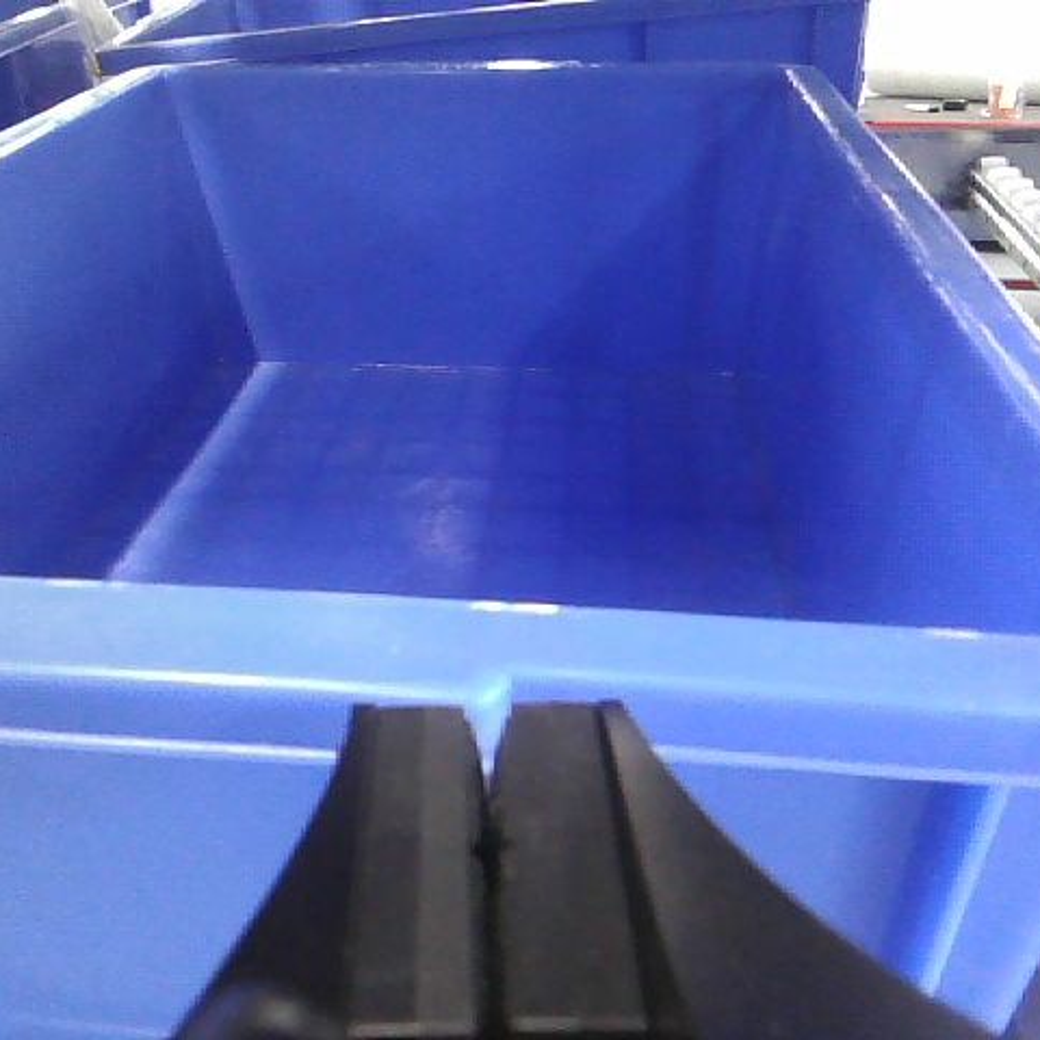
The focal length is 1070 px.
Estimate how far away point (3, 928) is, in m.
0.221
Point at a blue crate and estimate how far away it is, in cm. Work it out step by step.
Position in the image: (817, 33)
Endpoints: (107, 49), (861, 49)
Apparent size = 861 - 107 = 754 px
Actual size ≈ 46.5 cm
Depth = focal length · actual size / apparent size = 1070 · 46.5 / 754 = 66.0 cm
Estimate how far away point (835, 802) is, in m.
0.185
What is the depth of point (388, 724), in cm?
10.2
